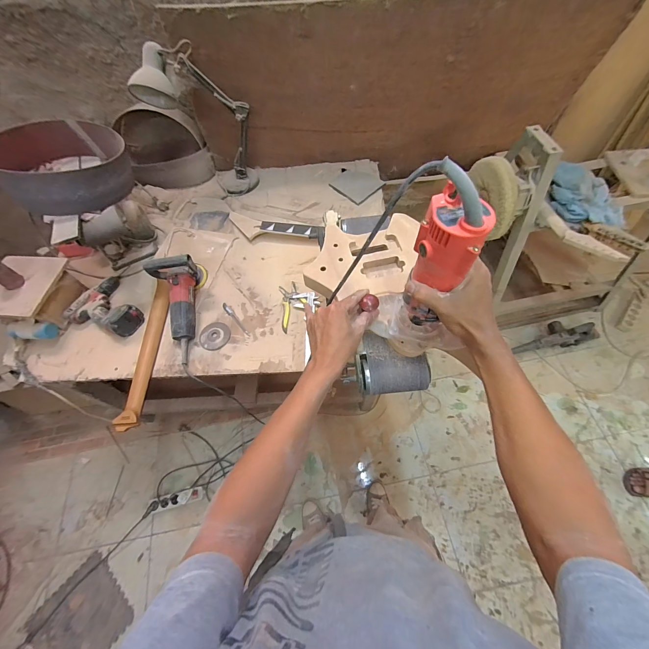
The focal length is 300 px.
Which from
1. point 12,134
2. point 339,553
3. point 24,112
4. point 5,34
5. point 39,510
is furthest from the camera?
point 39,510

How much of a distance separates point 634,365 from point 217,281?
1.909 m

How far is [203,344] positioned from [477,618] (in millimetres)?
782

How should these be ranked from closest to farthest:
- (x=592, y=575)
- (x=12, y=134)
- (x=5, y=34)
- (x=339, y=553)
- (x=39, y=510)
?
(x=592, y=575), (x=339, y=553), (x=12, y=134), (x=5, y=34), (x=39, y=510)

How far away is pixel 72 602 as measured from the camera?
3.667ft

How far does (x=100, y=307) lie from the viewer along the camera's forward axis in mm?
880

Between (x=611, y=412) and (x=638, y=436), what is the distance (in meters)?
0.119

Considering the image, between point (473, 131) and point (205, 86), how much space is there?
3.187 feet

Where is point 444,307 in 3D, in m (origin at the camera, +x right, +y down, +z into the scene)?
(0.150, -0.021, 0.371)

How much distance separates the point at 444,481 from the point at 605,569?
1.139 metres

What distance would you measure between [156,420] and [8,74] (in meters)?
1.352

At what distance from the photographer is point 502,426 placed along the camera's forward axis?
353 millimetres

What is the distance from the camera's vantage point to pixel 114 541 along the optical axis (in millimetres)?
1211

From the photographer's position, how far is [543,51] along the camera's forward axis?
90.8 cm

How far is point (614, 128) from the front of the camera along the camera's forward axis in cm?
133.4

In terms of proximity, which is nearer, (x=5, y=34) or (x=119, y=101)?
(x=5, y=34)

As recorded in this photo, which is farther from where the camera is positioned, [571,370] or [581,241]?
[571,370]

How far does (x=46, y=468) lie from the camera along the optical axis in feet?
4.472

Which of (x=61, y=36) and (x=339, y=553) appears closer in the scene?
(x=339, y=553)

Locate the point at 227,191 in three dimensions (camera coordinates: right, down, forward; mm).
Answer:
(-375, -513, 1143)

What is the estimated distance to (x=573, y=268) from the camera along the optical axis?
4.943ft

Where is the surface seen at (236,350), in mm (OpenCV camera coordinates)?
(-248, 74, 832)

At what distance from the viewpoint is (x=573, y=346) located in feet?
4.765
